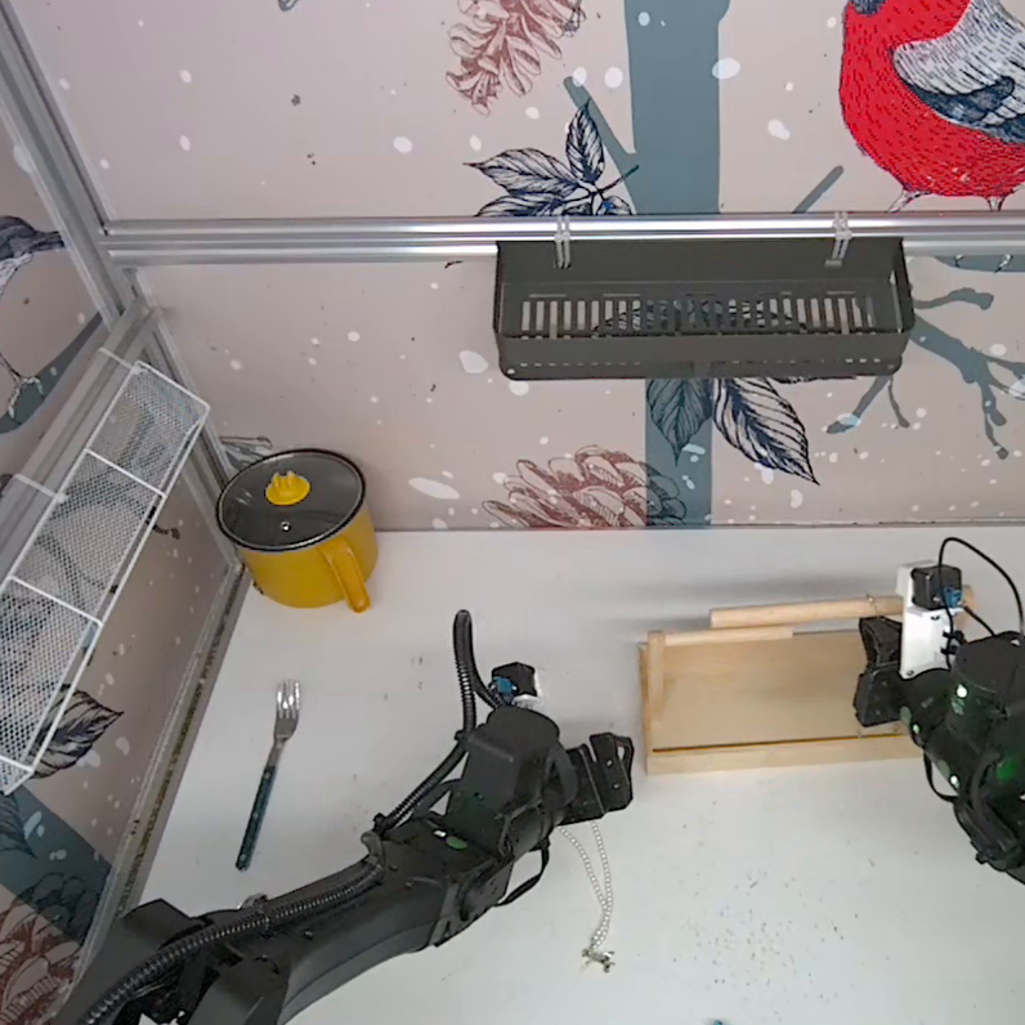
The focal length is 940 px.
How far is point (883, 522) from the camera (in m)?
1.262
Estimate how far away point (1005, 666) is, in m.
0.661
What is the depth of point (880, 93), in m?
0.875
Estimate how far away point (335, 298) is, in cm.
102.0
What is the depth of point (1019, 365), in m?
1.094
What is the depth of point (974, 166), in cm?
92.3
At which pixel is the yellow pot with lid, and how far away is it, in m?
(303, 526), 1.083 m
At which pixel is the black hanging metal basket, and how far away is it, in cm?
(621, 308), 107.7 cm
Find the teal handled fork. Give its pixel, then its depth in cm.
(287, 693), 105.5 cm
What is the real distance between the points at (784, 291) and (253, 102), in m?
0.541
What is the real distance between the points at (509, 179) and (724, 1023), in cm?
82.7
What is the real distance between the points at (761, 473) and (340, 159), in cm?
60.5
